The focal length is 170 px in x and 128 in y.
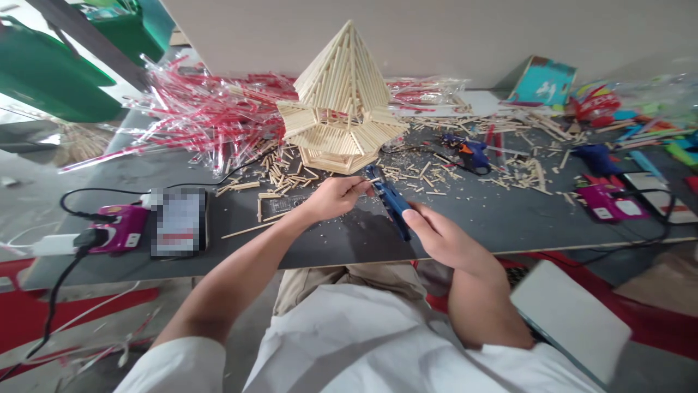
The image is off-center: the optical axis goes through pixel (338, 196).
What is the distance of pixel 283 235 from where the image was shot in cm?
25.0

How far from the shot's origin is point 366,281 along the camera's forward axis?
14.70 inches

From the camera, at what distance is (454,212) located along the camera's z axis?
1.151 ft

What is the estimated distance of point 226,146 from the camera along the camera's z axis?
1.271 ft

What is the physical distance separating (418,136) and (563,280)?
559 millimetres

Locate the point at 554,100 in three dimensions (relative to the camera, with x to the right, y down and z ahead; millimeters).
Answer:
(622, -368, 493)

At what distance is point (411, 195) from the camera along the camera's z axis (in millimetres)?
364

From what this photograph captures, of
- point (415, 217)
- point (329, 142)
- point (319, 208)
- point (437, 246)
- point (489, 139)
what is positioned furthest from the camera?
point (489, 139)

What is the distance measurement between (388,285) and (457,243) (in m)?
0.241

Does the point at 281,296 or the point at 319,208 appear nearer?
the point at 319,208

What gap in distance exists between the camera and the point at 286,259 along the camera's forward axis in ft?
0.973

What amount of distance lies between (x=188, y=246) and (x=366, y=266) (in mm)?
347

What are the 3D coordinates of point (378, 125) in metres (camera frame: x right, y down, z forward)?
(0.071, -0.160, 0.290)

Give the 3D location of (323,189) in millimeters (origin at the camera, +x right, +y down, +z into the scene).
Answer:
(-21, -14, 255)

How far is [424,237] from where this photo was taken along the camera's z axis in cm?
20.8

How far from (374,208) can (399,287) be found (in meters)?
0.224

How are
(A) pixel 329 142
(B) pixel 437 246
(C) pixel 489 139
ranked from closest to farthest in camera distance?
(B) pixel 437 246 < (A) pixel 329 142 < (C) pixel 489 139

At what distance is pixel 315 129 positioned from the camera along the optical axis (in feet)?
0.922

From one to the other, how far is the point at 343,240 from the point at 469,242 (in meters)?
0.185

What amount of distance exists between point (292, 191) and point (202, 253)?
207mm

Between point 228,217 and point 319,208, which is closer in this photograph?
point 319,208

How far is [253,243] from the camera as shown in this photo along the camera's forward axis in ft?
0.820

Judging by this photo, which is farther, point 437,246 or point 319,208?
point 319,208
